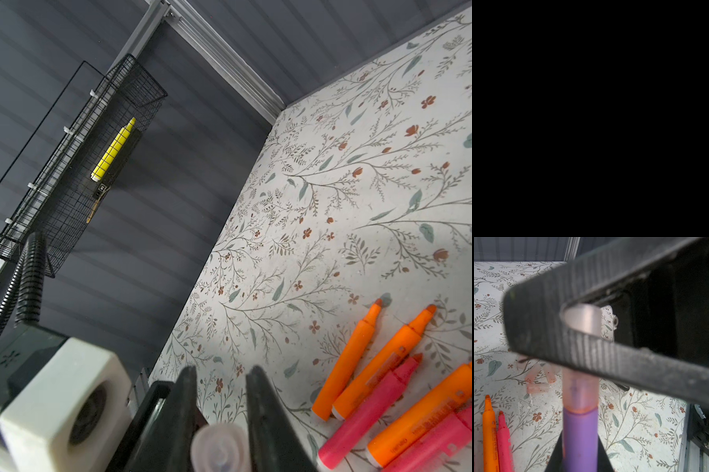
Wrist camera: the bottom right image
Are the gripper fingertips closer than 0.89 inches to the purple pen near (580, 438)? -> nope
